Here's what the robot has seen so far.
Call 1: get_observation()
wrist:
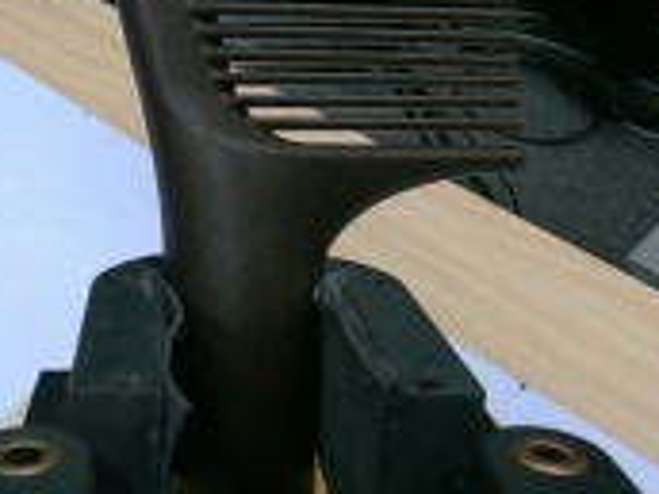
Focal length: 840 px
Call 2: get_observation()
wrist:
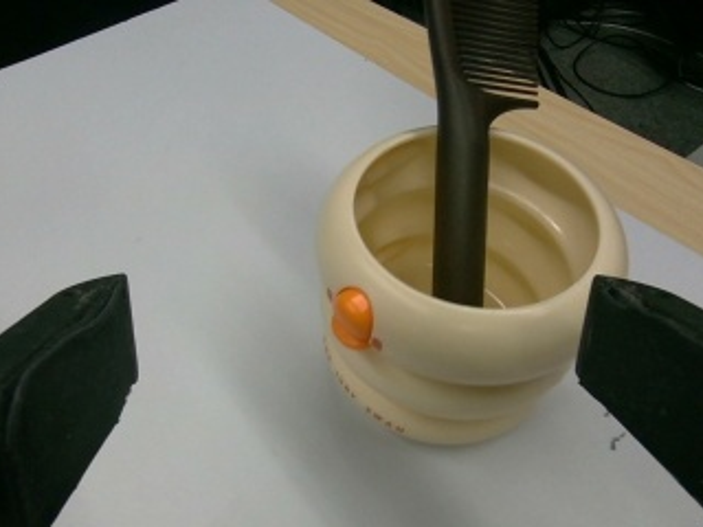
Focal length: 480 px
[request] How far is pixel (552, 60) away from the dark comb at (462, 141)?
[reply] 1592 mm
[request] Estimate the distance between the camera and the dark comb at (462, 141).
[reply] 165 mm
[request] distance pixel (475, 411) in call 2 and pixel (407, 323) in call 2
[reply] 52 mm
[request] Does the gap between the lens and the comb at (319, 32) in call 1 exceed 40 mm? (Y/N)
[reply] Y
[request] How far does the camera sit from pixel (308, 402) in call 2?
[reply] 220 mm
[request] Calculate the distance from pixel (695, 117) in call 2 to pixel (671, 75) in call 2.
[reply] 192 mm
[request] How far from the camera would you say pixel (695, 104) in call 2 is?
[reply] 1385 mm
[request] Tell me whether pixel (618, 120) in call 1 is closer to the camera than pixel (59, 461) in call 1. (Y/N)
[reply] N
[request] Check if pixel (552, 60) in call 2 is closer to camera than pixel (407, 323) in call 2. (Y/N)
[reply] N
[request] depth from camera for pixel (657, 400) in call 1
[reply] 296 mm
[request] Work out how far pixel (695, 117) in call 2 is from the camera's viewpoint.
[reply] 1353 mm
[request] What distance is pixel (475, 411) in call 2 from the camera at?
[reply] 167 mm
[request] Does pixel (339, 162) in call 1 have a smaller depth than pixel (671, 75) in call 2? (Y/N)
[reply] Y
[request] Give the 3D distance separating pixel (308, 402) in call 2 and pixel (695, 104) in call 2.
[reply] 1597 mm
